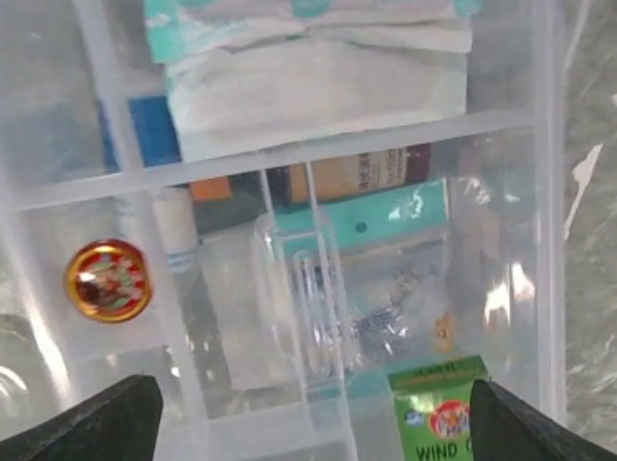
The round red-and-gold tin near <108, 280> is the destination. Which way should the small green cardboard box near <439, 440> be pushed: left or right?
Left

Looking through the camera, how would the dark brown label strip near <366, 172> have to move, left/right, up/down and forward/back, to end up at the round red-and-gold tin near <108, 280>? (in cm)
Left: 8.0 centimeters / down: 4.7 centimeters / back: 7.1 centimeters

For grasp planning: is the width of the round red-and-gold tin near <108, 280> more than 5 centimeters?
No

